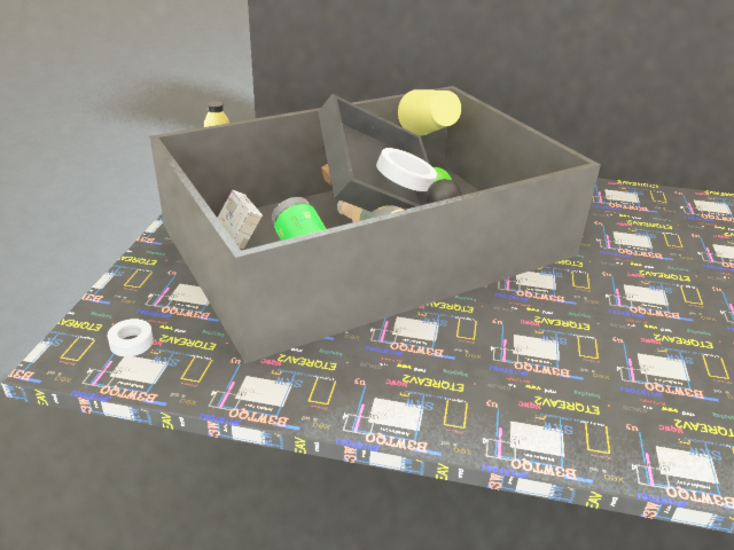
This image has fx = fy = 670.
Quick one: depth of the tray located at (366,156)? Reply in plain English.
The range from the camera to the tray located at (366,156) is 112.1 centimeters.

How much distance lies between the box located at (239,218) and the tray located at (366,156), point to point? Reply in plain English.
Measured in 3D, the distance from the box located at (239,218) to the tray located at (366,156) is 23.6 centimeters.

hey which is further back, the box located at (239,218) or point (86,356)
Reply in plain English.
As for the box located at (239,218) and point (86,356), the farther away is the box located at (239,218).

Find the distance between point (86,356) and point (246,149). Reply in plain English.
Going straight from point (86,356) to point (246,149) covers 45.7 centimeters.

between point (412,170) and point (437,158) which is further from camera
Reply in plain English.
Between point (412,170) and point (437,158), the one lying at greater depth is point (437,158).

For the log: distance between point (412,170) and point (437,158)? Reply in plain English.
The 3D distance between point (412,170) and point (437,158) comes to 26.8 centimeters.

Which one is more in the foreground, point (297,331) or point (246,149)? Reply in plain English.
From the camera's viewpoint, the closer of point (297,331) and point (246,149) is point (297,331).

